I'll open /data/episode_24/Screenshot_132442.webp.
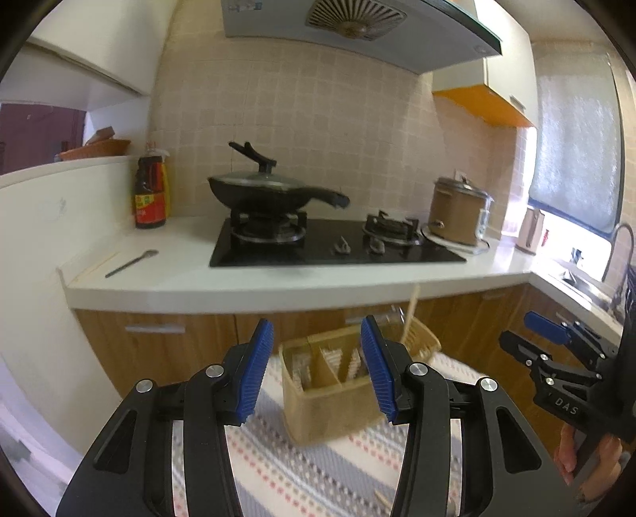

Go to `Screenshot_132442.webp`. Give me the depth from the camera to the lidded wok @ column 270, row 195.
About 54 centimetres.
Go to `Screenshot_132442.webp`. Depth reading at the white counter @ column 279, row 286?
Depth: 43 centimetres.
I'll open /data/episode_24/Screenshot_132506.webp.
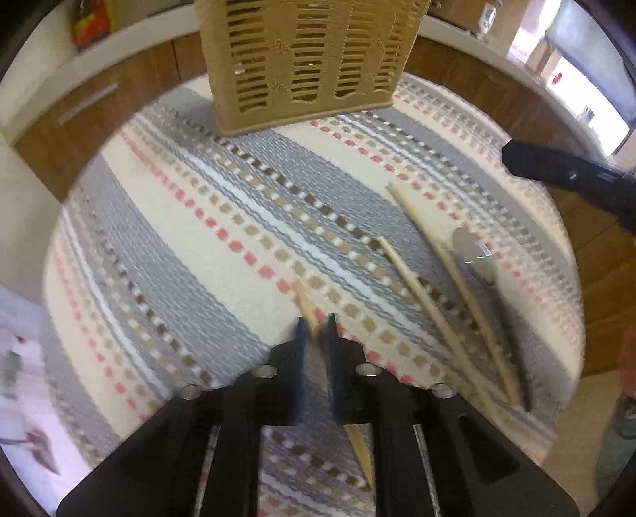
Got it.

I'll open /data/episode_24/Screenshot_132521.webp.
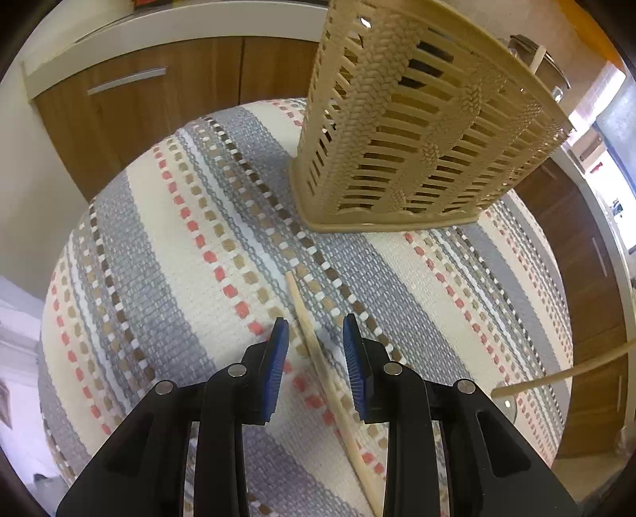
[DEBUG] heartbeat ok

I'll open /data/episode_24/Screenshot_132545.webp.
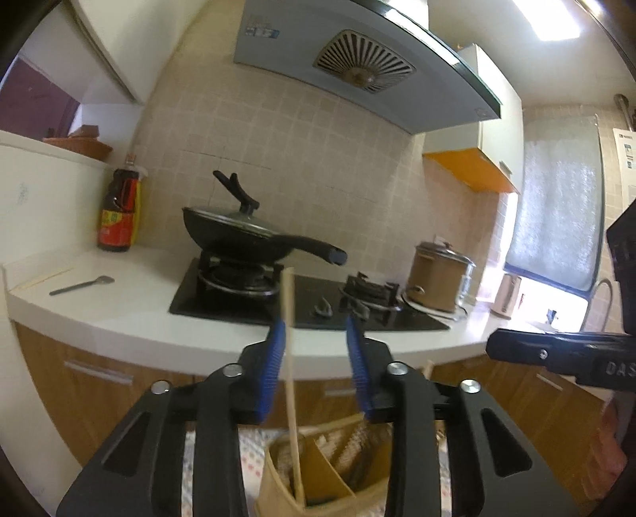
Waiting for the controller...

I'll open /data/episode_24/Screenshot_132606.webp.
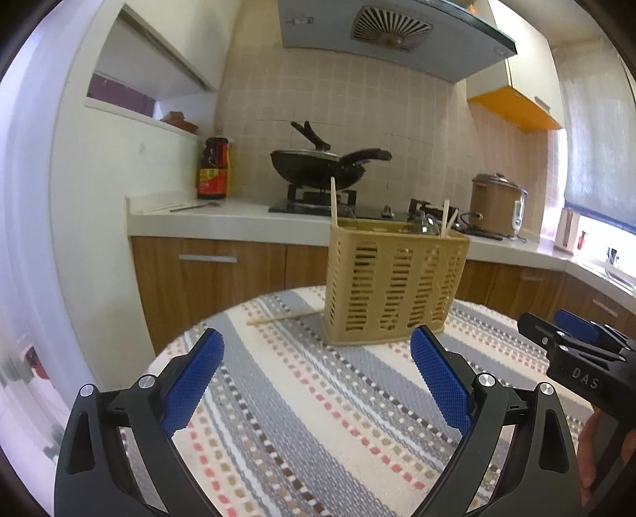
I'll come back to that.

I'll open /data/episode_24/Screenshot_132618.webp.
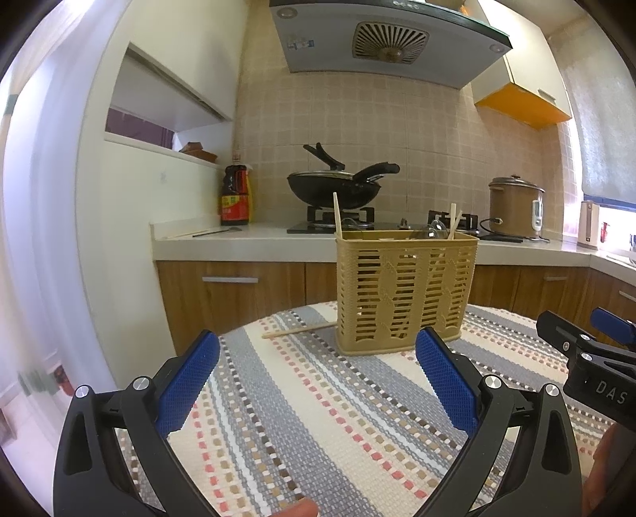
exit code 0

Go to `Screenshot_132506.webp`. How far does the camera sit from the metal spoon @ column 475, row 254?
Approximately 16 centimetres.
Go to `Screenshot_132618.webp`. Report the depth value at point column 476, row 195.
It's 101 centimetres away.
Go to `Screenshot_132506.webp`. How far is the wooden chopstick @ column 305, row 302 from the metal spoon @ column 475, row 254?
The distance is about 13 centimetres.
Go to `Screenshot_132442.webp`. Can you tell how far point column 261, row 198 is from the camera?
55 centimetres.
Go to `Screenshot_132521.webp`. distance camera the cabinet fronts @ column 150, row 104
Estimated at 24 centimetres.
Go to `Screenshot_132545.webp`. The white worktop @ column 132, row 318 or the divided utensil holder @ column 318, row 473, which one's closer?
The divided utensil holder is closest.
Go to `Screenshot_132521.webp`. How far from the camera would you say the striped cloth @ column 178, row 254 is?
13 centimetres, roughly.
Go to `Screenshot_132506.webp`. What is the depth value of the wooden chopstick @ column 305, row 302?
Roughly 13 centimetres from the viewpoint.
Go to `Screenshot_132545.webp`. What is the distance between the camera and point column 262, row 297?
I'd estimate 55 centimetres.
